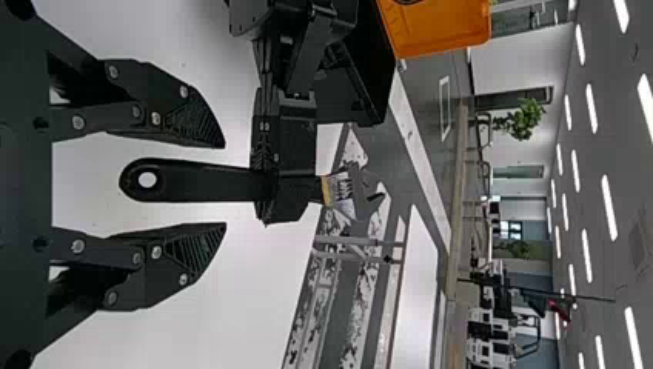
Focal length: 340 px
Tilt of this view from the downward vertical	61 degrees
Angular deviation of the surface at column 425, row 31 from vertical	1 degree
